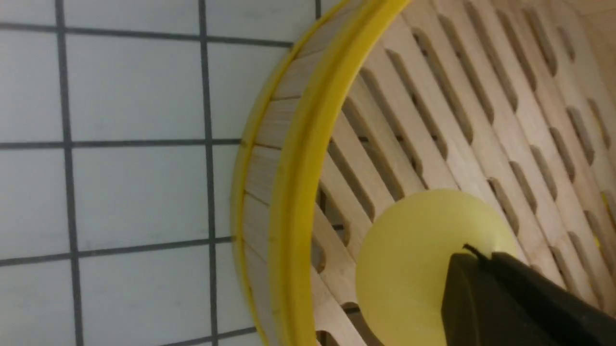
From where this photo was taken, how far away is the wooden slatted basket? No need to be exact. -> Roughly 191mm from the viewpoint.
